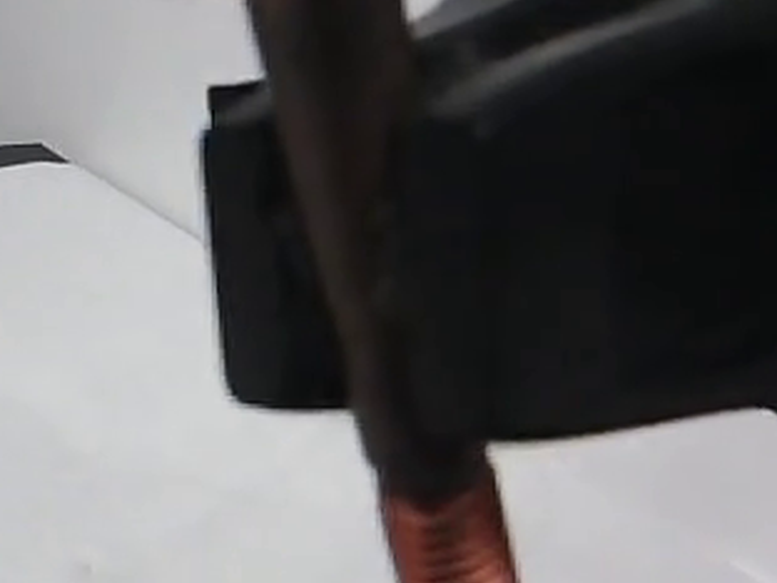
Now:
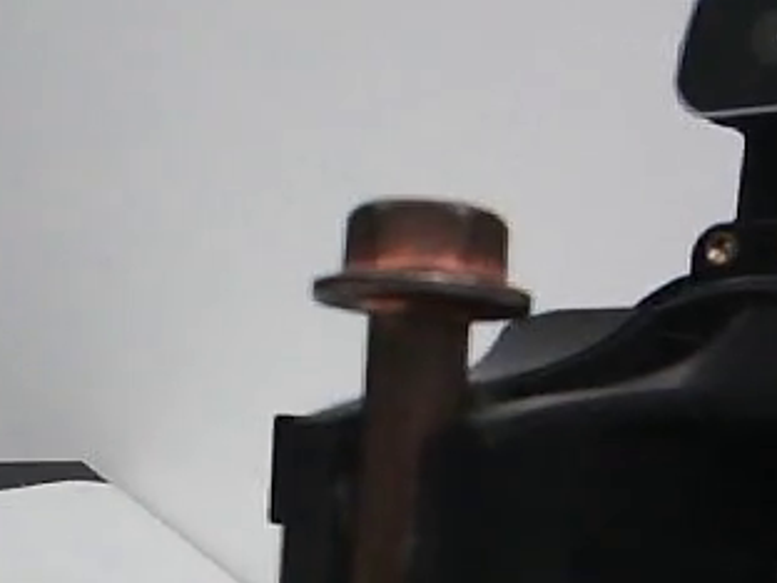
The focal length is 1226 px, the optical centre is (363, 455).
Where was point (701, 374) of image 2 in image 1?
moved
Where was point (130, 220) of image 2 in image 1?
out of view
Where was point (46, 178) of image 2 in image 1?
out of view
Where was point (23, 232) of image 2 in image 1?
out of view
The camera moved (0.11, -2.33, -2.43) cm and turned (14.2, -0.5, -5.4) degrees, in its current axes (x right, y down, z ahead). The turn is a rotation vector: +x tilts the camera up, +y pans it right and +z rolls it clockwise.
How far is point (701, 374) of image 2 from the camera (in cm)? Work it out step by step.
Match in image 1: it moved, so can't triangulate
Estimated depth ≈ 12.4 cm
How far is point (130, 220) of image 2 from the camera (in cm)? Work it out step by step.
Match in image 1: out of view, so can't triangulate
Estimated depth ≈ 87.5 cm
